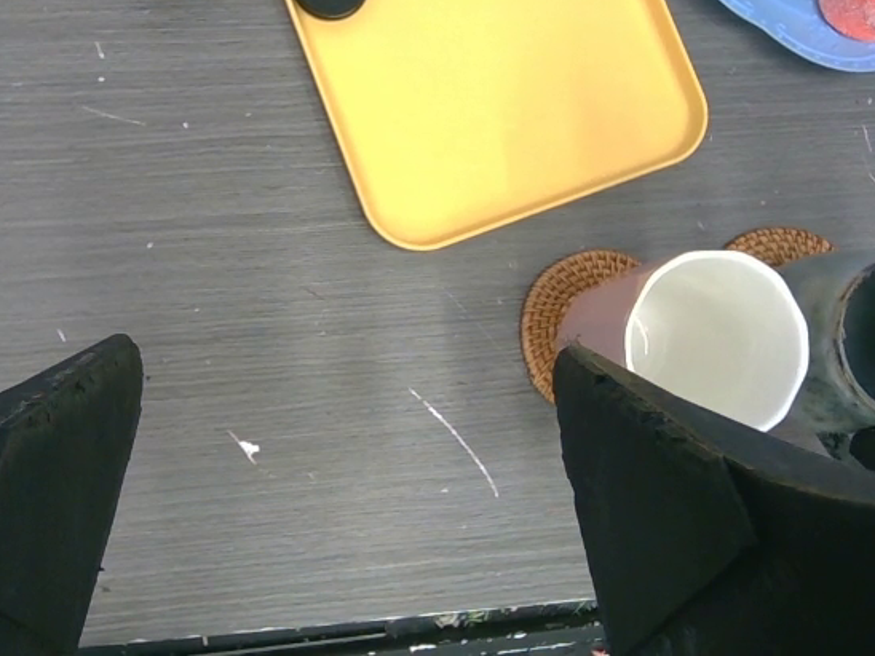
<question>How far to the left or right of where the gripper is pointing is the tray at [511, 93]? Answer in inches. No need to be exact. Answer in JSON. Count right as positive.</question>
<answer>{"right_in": 4}</answer>
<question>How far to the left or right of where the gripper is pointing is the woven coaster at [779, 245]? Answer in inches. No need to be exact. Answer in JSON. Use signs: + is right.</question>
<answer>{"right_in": 10}</answer>
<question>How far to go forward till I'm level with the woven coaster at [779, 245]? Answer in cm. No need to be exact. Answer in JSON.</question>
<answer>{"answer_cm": 20}</answer>
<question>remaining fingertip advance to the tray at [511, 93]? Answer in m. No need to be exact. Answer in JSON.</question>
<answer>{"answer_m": 0.27}</answer>
